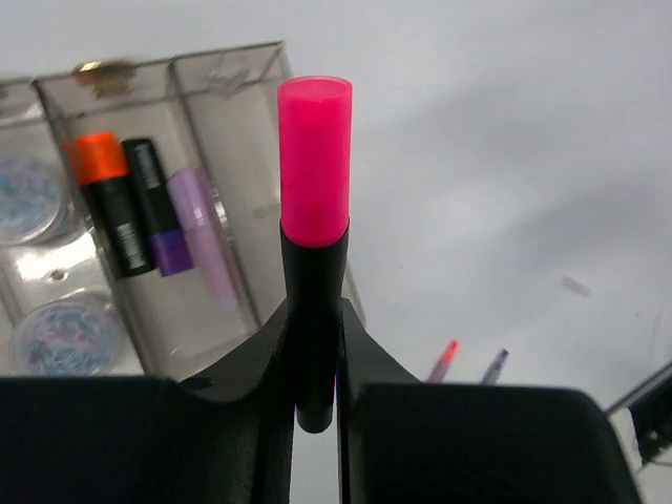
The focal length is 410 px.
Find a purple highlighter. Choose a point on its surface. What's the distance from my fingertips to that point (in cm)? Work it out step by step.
Where the fingertips would meet: pixel (318, 303), depth ≈ 14.9 cm
Purple highlighter: pixel (187, 186), depth ≈ 31.0 cm
Forward = object depth - fingertip depth = 31.0 - 14.9 = 16.1 cm
Right of the fingertips ≈ -10.5 cm
Down from the fingertips ≈ -6.9 cm
Total distance = √(forward² + right² + down²) = √(16.1² + (-10.5)² + (-6.9)²) = 20.4 cm
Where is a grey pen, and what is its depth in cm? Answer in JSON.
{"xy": [496, 373], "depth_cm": 45.1}
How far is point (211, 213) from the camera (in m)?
0.320
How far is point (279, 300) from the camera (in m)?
0.360
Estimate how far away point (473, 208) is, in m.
0.441
